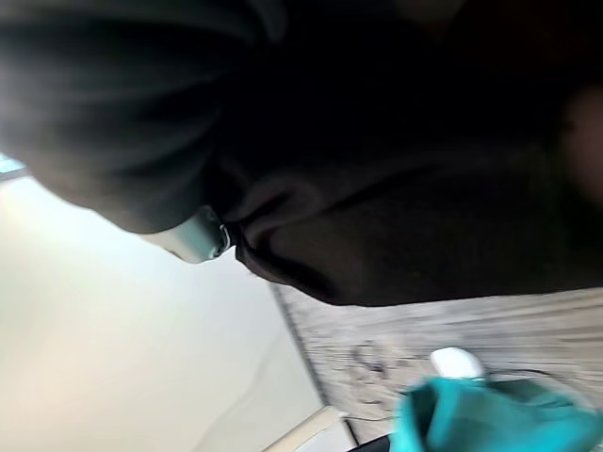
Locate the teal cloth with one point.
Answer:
(489, 425)

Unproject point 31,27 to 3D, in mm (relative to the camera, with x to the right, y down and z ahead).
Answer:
(-92, -74, 97)

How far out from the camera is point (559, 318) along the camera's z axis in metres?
0.64

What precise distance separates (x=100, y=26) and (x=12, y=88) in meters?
0.05

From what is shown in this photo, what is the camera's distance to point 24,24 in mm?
95

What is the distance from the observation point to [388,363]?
3.862 ft

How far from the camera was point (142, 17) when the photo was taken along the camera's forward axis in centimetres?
10.5

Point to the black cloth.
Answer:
(423, 217)

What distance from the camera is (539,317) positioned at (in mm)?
684

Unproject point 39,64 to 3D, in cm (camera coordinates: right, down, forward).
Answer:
(-9.8, -6.7, 10.7)

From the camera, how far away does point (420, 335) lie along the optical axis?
0.99m

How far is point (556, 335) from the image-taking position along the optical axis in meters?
0.66

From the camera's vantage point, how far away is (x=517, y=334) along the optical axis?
0.73 m
